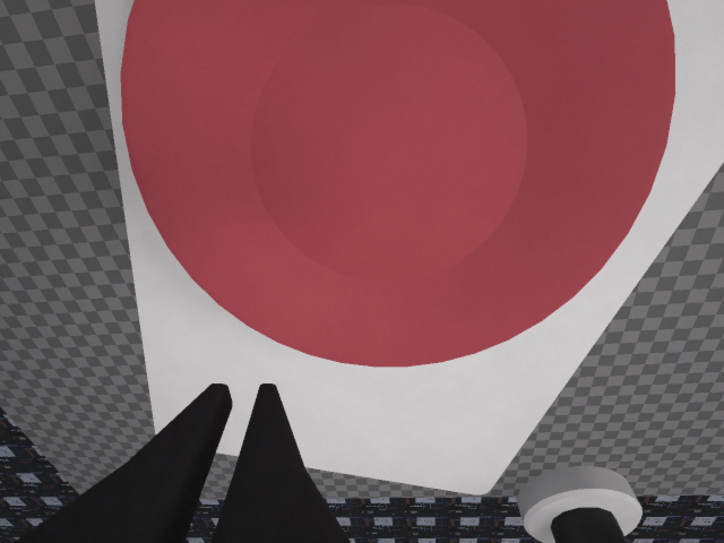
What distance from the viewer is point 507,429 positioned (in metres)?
0.281

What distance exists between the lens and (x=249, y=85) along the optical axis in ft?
0.533

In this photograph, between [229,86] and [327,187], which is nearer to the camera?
[229,86]

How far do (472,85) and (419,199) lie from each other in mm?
54

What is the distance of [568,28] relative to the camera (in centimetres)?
14.1

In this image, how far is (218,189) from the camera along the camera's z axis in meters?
0.183

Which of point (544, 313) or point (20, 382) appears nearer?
point (544, 313)

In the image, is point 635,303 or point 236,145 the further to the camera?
point 635,303

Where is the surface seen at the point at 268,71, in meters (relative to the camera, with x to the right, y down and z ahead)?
(-0.039, -0.084, 0.161)

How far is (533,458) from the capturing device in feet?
0.981

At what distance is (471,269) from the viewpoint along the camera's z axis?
204 millimetres

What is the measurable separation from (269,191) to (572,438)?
0.276m

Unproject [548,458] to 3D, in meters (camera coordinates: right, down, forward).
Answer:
(0.145, 0.146, 0.298)

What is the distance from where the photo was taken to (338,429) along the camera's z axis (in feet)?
0.954

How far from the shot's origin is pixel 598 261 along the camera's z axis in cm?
18.0

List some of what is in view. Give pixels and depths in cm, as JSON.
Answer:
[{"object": "plate", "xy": [395, 160], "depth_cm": 17.8}]

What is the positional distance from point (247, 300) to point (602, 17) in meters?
0.194

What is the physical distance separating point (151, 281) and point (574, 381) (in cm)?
27.5
